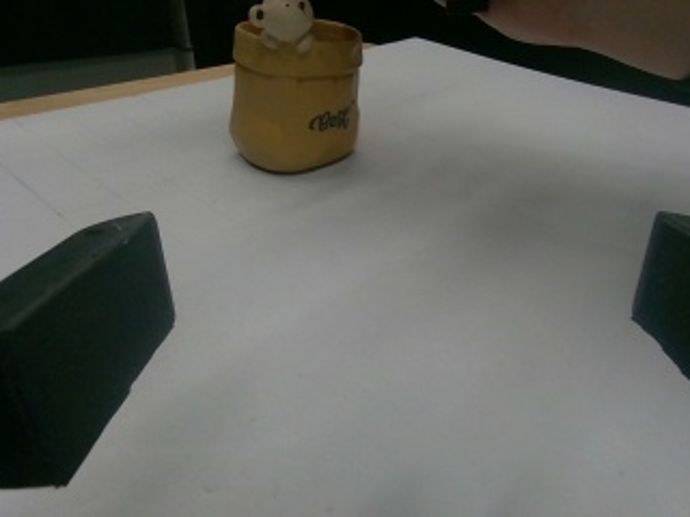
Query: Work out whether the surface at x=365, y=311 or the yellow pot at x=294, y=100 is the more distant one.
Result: the yellow pot at x=294, y=100
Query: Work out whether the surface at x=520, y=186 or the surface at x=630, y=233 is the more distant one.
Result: the surface at x=520, y=186
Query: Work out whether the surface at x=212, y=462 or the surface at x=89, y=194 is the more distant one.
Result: the surface at x=89, y=194
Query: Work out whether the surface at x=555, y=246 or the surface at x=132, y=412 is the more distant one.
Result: the surface at x=555, y=246
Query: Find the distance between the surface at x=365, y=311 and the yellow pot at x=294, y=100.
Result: 0.139 meters
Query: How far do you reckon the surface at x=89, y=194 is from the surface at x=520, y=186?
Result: 0.260 meters
